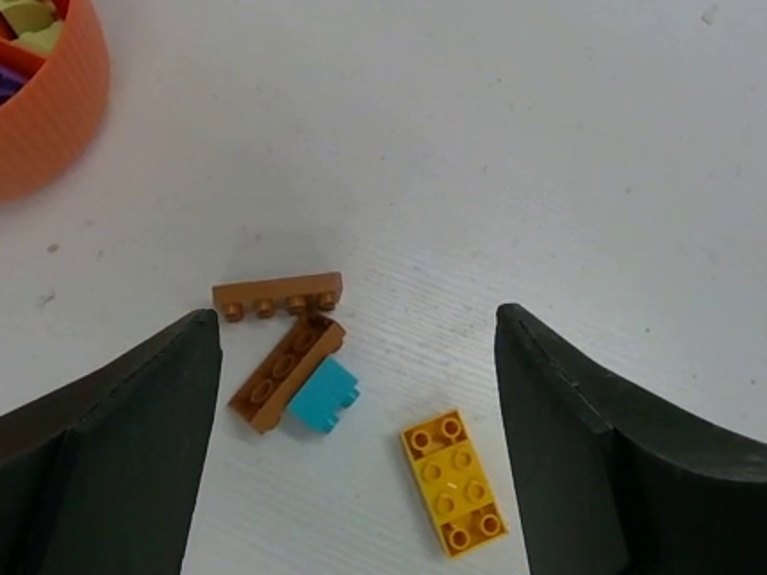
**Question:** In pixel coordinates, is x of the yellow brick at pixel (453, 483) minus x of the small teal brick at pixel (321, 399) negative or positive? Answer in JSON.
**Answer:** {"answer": "positive"}

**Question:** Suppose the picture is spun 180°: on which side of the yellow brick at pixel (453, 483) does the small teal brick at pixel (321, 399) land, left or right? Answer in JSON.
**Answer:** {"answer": "right"}

